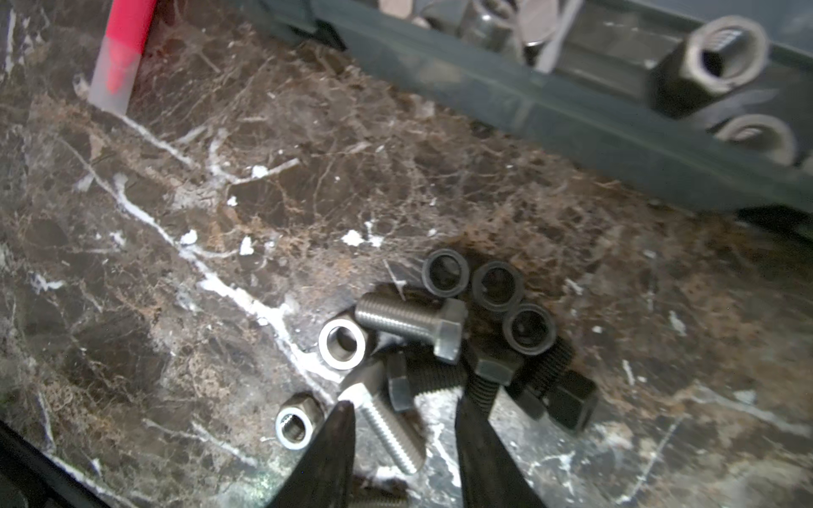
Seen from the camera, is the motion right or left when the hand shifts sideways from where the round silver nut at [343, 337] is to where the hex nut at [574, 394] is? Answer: right
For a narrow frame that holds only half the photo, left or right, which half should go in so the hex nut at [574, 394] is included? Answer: right
